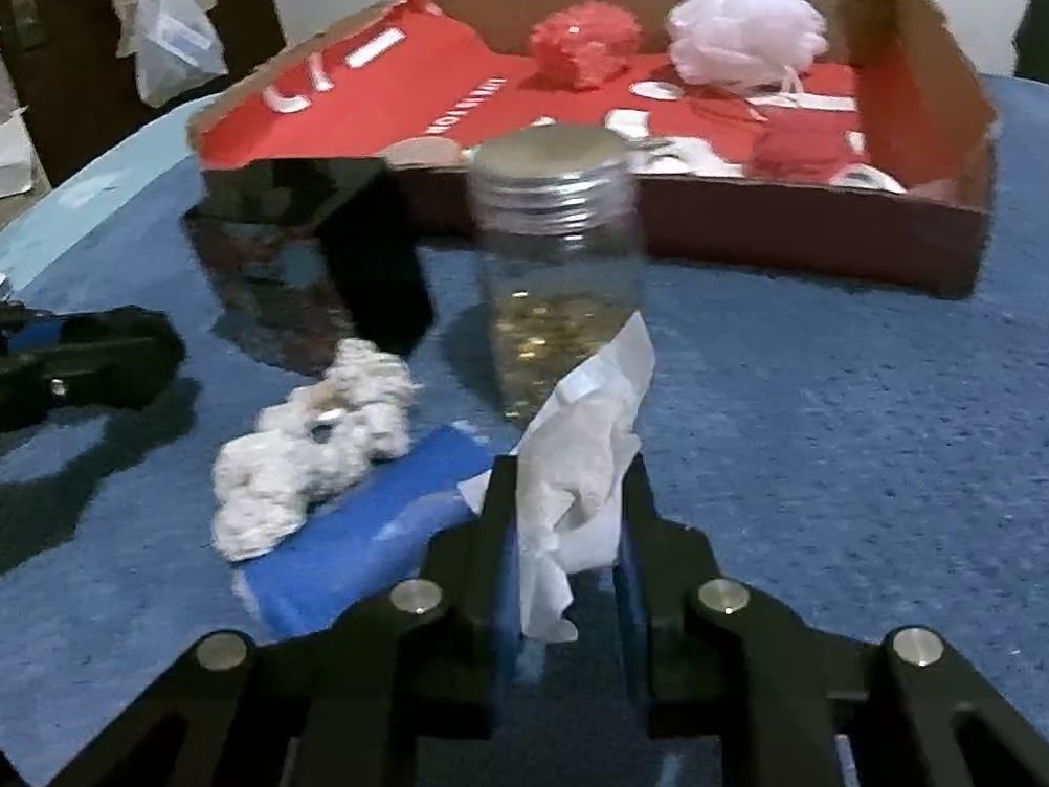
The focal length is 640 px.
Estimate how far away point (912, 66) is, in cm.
29.2
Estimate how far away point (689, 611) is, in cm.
7.6
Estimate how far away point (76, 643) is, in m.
0.127
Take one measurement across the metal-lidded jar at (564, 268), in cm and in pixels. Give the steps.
True span ≈ 4.1 cm
Opposite edges: (481, 280), (642, 257)
Span in pixels = √((642 − 481)² + (280 − 257)²) = 163 px
